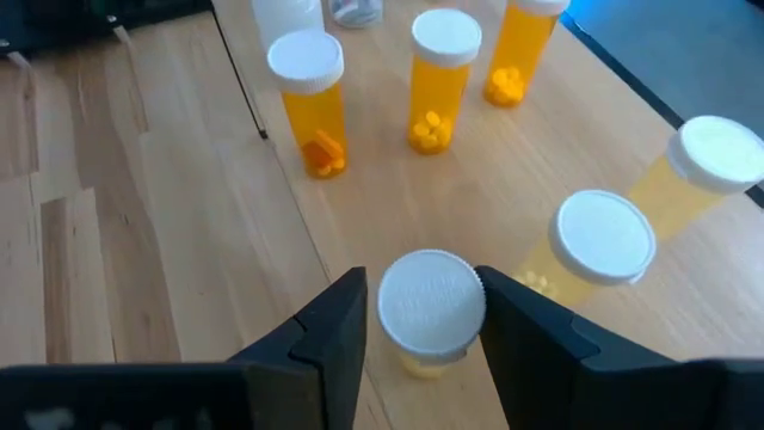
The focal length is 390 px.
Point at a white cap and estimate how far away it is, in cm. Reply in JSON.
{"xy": [447, 34], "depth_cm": 14.4}
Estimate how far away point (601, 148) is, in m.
0.195
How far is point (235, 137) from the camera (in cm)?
37.9
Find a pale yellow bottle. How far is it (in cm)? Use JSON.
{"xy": [709, 167], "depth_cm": 11.6}
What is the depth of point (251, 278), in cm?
31.0
